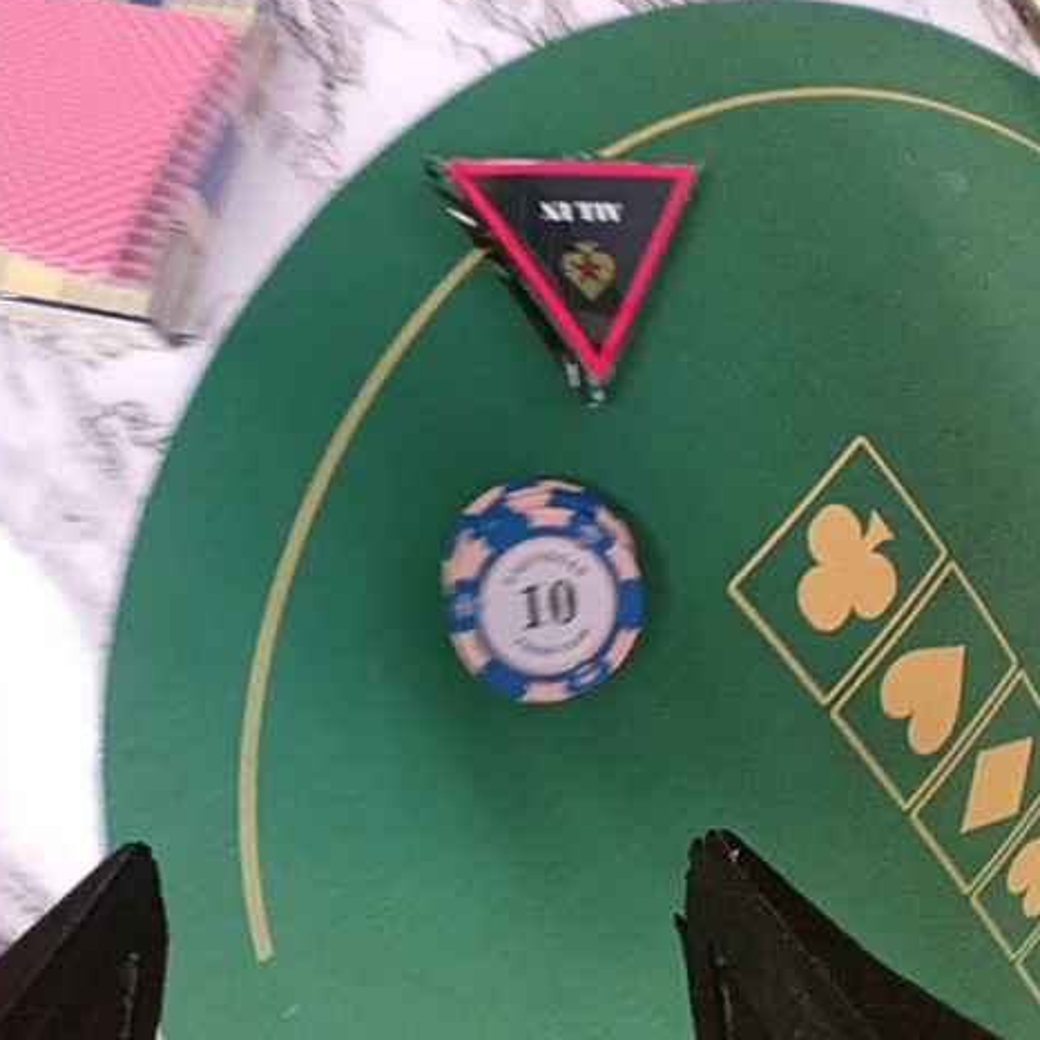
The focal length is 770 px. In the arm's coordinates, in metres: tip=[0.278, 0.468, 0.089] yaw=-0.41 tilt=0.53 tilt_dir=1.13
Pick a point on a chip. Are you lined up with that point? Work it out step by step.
Chip: pixel (538, 570)
Going straight down, the gripper lands at: (418, 752)
Gap right in the picture ≈ 0.026 m
Gap up in the picture ≈ 0.042 m
Picture right, in the arm's axes = (cos(yaw), sin(yaw)) = (cos(-0.41), sin(-0.41)) = (0.917, -0.399)
Picture up, in the arm's axes = (-sin(yaw), cos(yaw)) = (0.399, 0.917)
Move = gap right * picture right + gap up * picture up = 0.026 * (0.917, -0.399) + 0.042 * (0.399, 0.917) = (0.041, 0.028) m
New position = tip + move = (0.278, 0.468) + (0.041, 0.028) = (0.319, 0.496) m
Distance to move = sqrt(0.041^2 + 0.028^2) = 0.050 m
Lined up (within 0.02 m)? 0.050 >= 0.02, so no
